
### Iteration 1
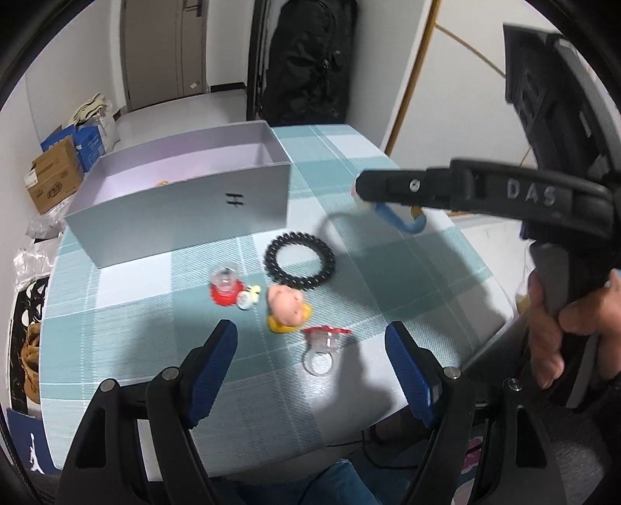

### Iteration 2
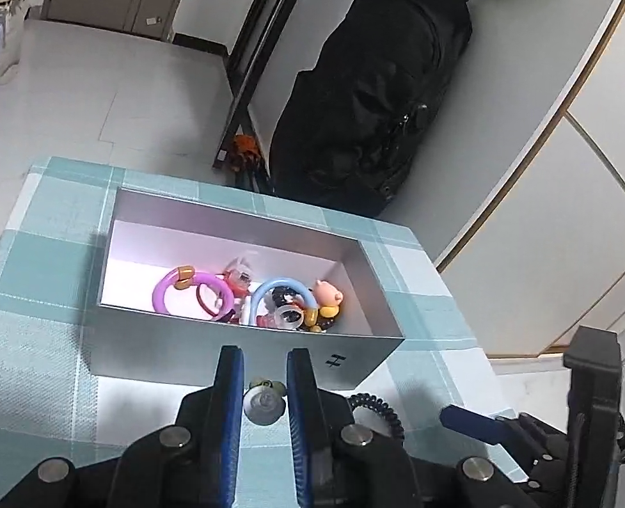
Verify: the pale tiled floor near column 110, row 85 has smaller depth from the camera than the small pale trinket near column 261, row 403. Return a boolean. False
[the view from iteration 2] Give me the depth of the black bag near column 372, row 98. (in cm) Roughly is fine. 53 cm.
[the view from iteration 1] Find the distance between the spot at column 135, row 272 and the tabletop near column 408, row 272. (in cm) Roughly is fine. 23 cm.
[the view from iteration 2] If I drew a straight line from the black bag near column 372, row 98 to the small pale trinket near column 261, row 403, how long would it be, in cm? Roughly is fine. 50 cm.
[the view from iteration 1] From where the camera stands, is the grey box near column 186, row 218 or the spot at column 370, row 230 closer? The grey box near column 186, row 218.
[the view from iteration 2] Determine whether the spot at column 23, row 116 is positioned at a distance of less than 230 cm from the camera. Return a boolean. True
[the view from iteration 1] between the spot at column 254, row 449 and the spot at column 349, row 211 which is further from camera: The spot at column 349, row 211.
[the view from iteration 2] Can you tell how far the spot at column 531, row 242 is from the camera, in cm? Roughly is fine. 62 cm.
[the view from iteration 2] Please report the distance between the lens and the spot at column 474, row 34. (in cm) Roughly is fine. 53 cm.
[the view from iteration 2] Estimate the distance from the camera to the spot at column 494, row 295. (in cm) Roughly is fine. 71 cm.
